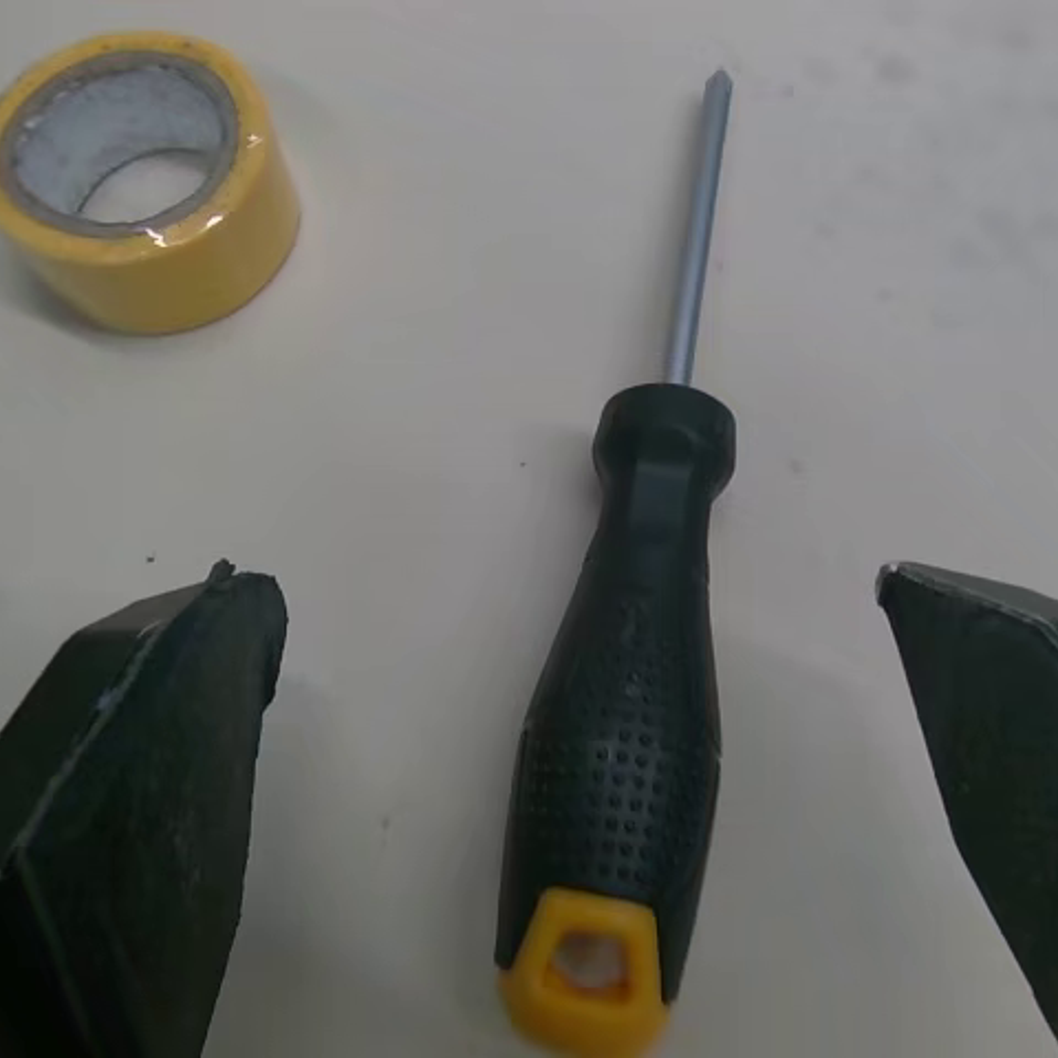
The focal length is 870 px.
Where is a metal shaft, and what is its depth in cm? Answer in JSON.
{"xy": [719, 87], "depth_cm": 14.7}
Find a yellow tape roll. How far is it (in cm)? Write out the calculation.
Position in the image: (111, 100)
Endpoints: (43, 60), (251, 296)
Span in pixels = √((251 - 43)² + (296 - 60)²) = 315 px
Physical span ≈ 4.8 cm
Distance = focal length · physical span / span in pixels = 870 · 4.8 / 315 = 13.3 cm
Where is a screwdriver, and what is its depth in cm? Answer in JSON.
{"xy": [622, 737], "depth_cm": 9.3}
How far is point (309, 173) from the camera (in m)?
0.140
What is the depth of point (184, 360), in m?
0.129
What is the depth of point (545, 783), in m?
0.093
